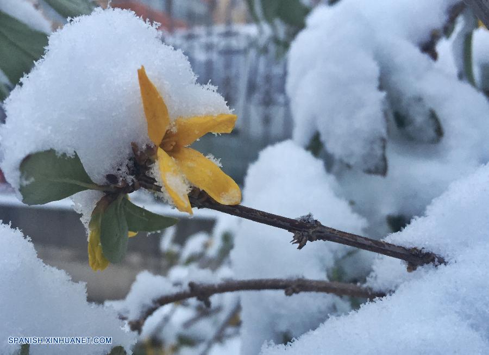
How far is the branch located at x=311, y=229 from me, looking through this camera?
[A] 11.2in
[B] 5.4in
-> [B] 5.4in
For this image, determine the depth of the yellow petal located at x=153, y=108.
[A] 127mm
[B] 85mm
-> [A] 127mm
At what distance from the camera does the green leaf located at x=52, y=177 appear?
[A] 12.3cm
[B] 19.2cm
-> [A] 12.3cm
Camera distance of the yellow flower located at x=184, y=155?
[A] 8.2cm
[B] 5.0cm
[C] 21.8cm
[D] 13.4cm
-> [D] 13.4cm
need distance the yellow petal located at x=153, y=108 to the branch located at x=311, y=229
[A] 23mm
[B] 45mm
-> [B] 45mm
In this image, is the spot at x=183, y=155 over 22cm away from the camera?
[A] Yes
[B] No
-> [B] No
